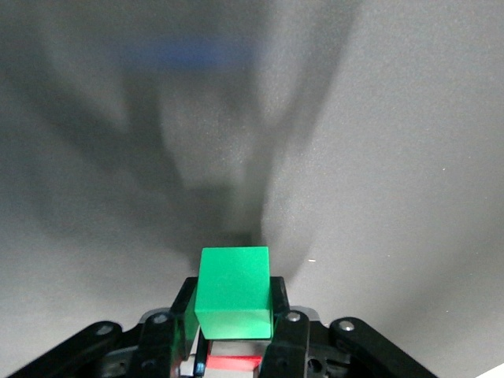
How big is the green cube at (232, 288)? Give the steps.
True size ≈ 4.5 cm
Endpoints: (232, 247), (233, 338)
Apparent size = √((233 - 232)² + (338 - 247)²) = 91 px
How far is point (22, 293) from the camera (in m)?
0.218
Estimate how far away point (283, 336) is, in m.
0.102
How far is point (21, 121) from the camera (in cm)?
13.1
